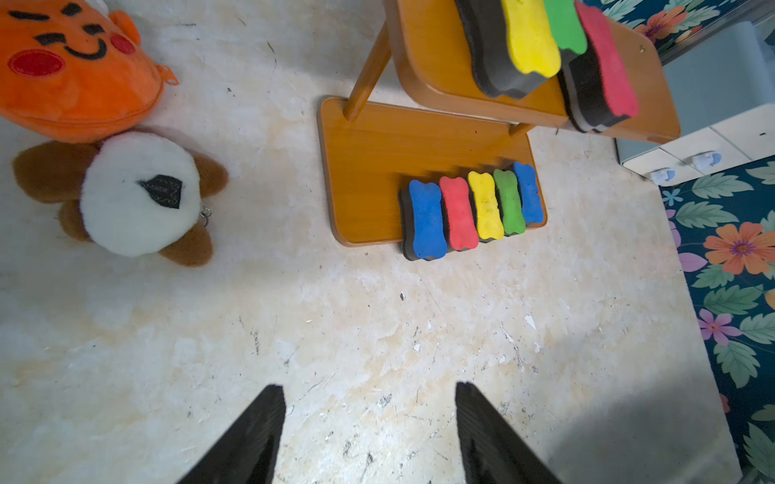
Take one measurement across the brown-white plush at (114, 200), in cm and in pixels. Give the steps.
Real span ≈ 6.8 cm
Edge pixels: (104, 247), (129, 132)
Span in the image = √((129 - 104)² + (247 - 132)²) = 118 px
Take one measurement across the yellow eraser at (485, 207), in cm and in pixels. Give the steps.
Real span ≈ 6.8 cm
Edge pixels: (479, 173), (492, 238)
Span in the image = √((492 - 479)² + (238 - 173)²) = 66 px
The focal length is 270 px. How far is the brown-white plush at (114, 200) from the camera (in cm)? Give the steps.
Distance = focal length × real span / span in the image = 270 × 6.8 / 118 = 15.6 cm
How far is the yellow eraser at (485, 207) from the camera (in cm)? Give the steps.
Distance = focal length × real span / span in the image = 270 × 6.8 / 66 = 27.8 cm
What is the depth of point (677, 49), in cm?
54.3
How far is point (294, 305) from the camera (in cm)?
21.8
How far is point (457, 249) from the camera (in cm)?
27.2
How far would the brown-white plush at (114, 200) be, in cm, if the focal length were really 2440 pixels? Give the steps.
Distance = focal length × real span / span in the image = 2440 × 6.8 / 118 = 140.6 cm
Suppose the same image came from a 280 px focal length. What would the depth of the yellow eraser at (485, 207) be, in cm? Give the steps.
Distance = focal length × real span / span in the image = 280 × 6.8 / 66 = 28.8 cm
